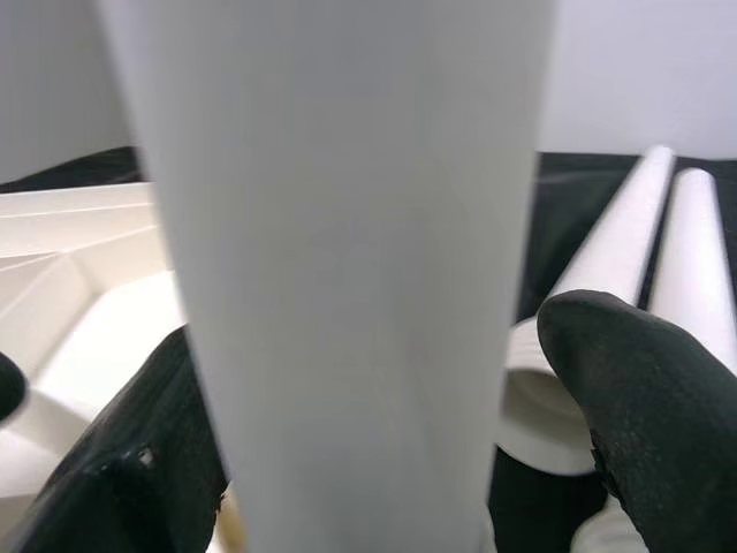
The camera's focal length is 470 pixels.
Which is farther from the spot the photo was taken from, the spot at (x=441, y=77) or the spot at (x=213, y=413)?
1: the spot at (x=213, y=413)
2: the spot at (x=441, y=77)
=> 1
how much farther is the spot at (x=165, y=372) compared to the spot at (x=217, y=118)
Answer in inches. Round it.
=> 1 in.
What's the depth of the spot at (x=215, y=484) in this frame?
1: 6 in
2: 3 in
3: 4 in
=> 2
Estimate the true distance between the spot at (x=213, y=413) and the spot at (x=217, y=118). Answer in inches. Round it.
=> 2 in.
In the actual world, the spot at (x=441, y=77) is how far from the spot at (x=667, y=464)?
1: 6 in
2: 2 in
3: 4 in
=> 2
